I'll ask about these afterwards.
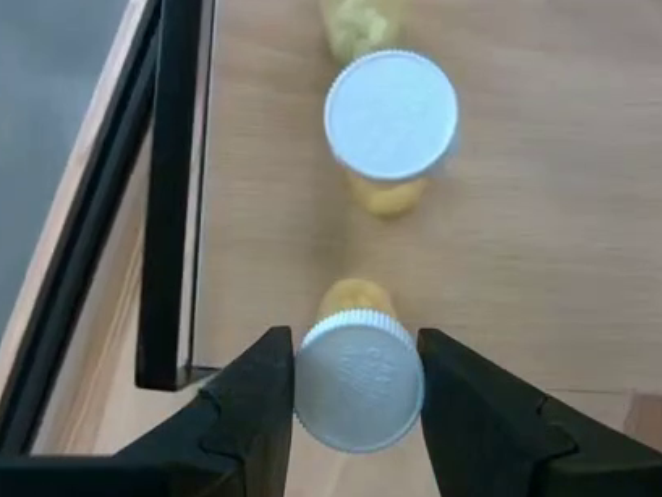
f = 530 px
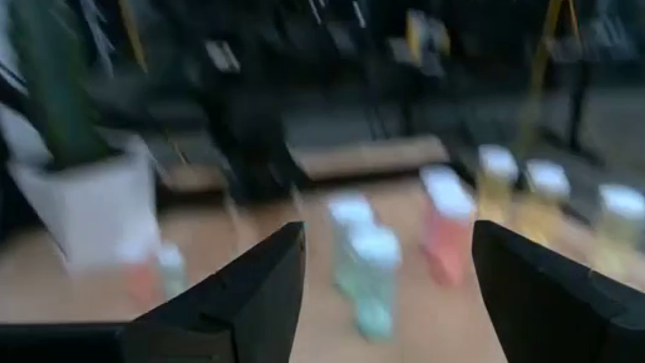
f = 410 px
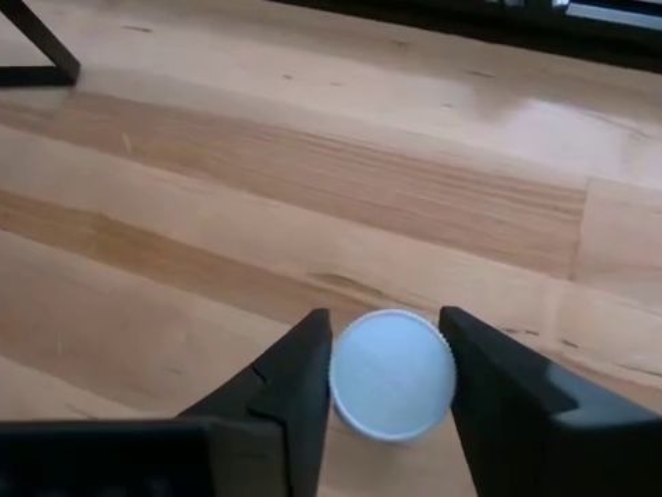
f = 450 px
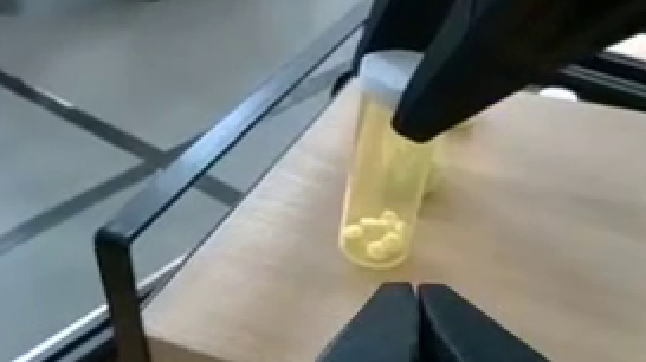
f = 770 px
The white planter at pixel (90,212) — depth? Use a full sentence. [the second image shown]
The distance between the lens and the white planter at pixel (90,212) is 20.2 inches.

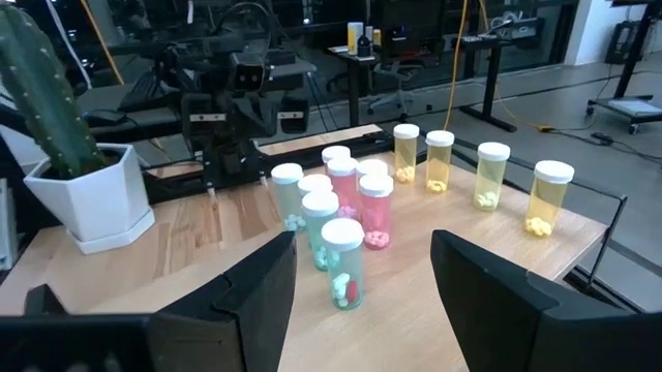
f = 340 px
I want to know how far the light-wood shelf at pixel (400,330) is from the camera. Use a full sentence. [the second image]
The range from the camera to the light-wood shelf at pixel (400,330) is 9.7 inches.

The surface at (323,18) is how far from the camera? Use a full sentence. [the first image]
As far as I can tell, the surface at (323,18) is 6.5 inches from the camera.

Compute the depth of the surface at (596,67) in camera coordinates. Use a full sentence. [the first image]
In camera coordinates, the surface at (596,67) has a depth of 6.2 inches.

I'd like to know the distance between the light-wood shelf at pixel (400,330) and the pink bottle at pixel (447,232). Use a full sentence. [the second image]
The direct distance between the light-wood shelf at pixel (400,330) and the pink bottle at pixel (447,232) works out to 2.7 inches.

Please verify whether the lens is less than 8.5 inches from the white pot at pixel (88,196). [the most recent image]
no

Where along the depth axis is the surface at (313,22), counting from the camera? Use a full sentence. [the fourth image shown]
Relative to the camera, the surface at (313,22) sits at a depth of 124.4 inches.

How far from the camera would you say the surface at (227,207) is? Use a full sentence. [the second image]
In camera coordinates, the surface at (227,207) has a depth of 27.0 inches.

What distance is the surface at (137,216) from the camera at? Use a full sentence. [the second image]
Looking through the camera, the surface at (137,216) is about 22.0 inches away.

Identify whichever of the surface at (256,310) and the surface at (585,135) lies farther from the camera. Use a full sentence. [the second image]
For the surface at (256,310) versus the surface at (585,135), the deeper object is the surface at (585,135).

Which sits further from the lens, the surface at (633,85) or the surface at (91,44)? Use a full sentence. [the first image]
Of the two, the surface at (91,44) and the surface at (633,85), the farther is the surface at (91,44).

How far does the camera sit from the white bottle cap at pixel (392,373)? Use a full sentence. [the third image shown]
The white bottle cap at pixel (392,373) appears at a camera distance of 3.5 inches.

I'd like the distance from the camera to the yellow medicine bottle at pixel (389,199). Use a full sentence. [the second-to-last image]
Relative to the camera, the yellow medicine bottle at pixel (389,199) sits at a depth of 9.2 inches.

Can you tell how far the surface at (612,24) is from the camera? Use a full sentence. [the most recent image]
The photo places the surface at (612,24) at a depth of 177.2 inches.

